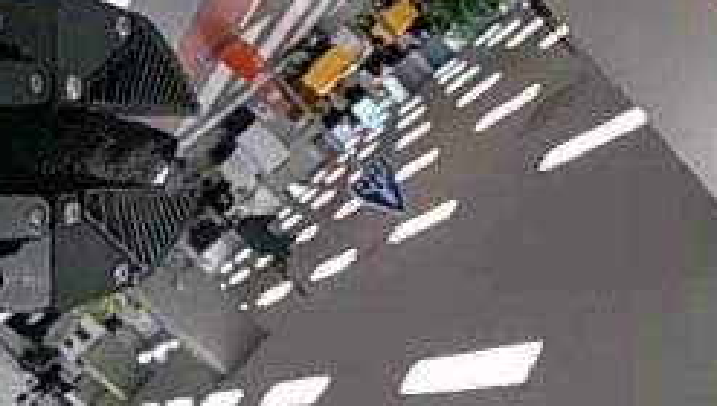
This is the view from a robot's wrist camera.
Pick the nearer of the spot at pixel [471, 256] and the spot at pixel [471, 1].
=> the spot at pixel [471, 256]
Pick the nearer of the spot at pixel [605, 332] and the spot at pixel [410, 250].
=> the spot at pixel [605, 332]
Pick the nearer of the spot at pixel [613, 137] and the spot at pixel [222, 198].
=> the spot at pixel [613, 137]
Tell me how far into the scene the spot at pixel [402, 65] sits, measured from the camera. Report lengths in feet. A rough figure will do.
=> approximately 38 feet
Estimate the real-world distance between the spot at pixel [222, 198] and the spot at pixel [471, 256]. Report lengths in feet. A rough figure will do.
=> approximately 15 feet
